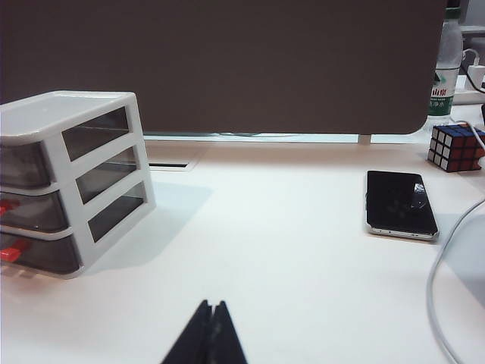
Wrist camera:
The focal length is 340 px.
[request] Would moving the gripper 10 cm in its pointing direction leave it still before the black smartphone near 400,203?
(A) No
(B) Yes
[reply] B
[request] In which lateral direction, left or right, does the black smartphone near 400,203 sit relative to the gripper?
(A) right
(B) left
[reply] A
